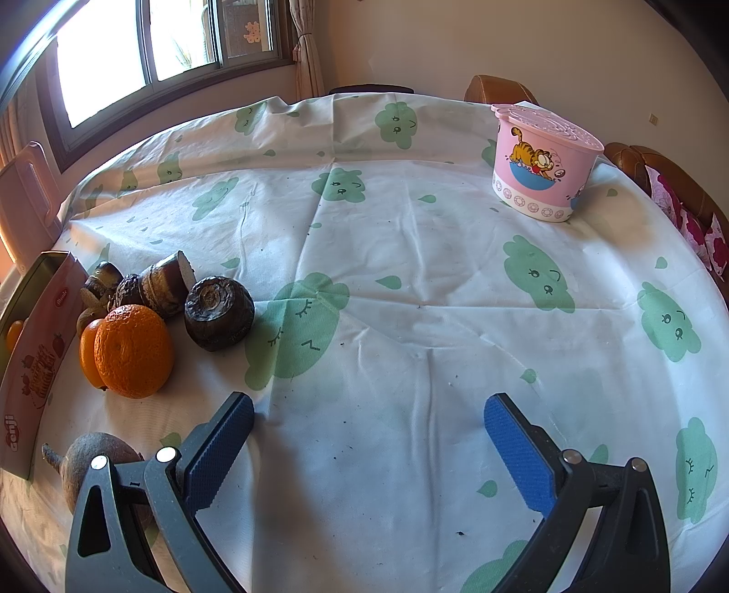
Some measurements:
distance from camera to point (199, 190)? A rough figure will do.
9 inches.
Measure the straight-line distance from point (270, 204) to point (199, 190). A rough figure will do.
5 inches.
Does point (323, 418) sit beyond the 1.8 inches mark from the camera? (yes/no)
Yes.
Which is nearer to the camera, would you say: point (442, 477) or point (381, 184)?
Point (442, 477).
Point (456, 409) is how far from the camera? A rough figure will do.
4 inches.
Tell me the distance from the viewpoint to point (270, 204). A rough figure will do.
8 inches.
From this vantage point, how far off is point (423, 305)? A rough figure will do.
6 inches.
